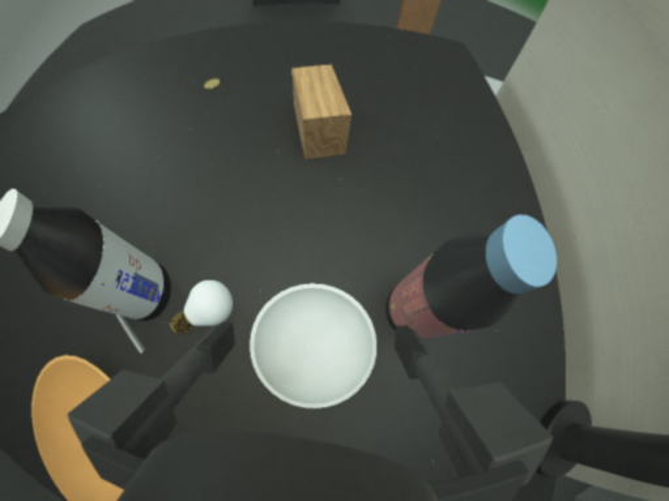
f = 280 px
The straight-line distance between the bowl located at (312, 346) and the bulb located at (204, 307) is 8.9 cm.
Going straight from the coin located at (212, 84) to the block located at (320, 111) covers 21.6 cm.
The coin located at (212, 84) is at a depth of 31.9 cm.
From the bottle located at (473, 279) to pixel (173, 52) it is 57.9 cm.
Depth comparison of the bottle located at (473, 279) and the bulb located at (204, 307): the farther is the bulb.
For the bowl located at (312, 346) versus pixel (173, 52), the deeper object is pixel (173, 52).
